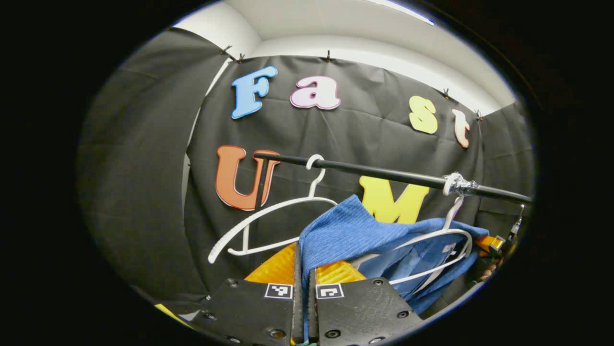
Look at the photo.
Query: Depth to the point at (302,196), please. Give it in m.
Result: ~0.567 meters.
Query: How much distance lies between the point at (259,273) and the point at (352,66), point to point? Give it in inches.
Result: ~34.9 inches.
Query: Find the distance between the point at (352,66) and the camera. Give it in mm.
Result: ~556 millimeters.
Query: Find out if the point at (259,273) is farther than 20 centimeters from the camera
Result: No.
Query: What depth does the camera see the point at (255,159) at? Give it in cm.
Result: ~57.4 centimeters.
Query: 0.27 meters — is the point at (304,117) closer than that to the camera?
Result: No.
